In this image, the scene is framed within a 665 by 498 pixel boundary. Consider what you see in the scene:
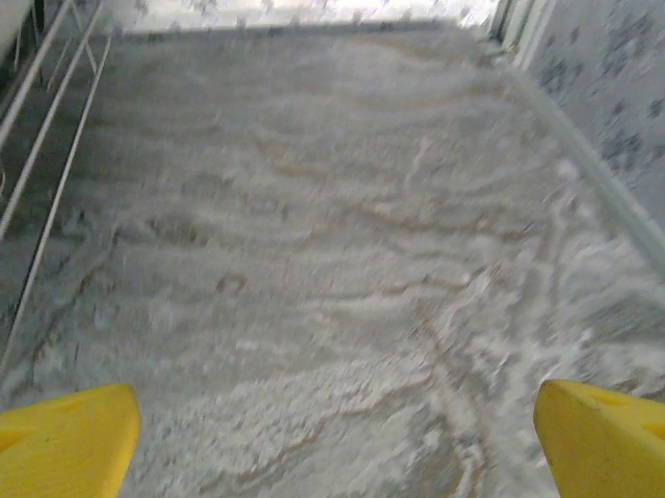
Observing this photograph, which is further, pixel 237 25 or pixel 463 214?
pixel 237 25

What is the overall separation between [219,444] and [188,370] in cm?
3.6

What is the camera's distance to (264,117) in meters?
0.297

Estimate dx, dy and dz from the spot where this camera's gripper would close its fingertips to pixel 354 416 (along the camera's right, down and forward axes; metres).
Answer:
(0.008, 0.036, 0.079)

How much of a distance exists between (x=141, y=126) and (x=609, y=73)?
37.6cm

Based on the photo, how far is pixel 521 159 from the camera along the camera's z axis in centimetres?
27.9

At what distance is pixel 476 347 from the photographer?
19.4 centimetres

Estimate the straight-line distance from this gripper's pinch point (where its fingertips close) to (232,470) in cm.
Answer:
9.3

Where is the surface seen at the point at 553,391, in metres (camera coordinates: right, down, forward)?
(0.048, 0.031, 0.088)

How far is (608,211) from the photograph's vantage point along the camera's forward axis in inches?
9.92

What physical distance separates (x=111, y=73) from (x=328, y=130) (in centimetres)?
19.1

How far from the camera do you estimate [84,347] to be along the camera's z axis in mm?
187

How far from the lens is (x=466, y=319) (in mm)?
203

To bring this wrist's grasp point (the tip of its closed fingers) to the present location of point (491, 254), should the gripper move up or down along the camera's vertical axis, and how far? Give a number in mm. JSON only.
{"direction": "up", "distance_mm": 32}

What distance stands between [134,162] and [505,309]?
24.3 cm

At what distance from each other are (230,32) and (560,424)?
41.2 cm

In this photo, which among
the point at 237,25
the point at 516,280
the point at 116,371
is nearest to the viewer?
the point at 116,371

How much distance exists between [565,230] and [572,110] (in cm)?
20.6

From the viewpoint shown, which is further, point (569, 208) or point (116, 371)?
point (569, 208)

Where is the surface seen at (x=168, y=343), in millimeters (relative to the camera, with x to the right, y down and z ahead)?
(-78, 44, 190)

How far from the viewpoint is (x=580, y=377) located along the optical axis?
0.186 meters

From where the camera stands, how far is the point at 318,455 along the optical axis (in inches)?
6.42

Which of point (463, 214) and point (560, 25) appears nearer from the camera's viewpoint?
point (463, 214)

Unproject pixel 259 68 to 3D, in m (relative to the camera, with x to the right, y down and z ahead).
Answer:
(-0.063, -0.152, 0.339)

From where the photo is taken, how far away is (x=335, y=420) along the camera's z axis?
172mm

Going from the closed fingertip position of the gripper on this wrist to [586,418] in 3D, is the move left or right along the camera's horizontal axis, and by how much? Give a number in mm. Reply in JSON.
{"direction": "right", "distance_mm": 47}

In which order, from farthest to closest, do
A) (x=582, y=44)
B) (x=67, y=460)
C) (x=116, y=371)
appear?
(x=582, y=44)
(x=116, y=371)
(x=67, y=460)
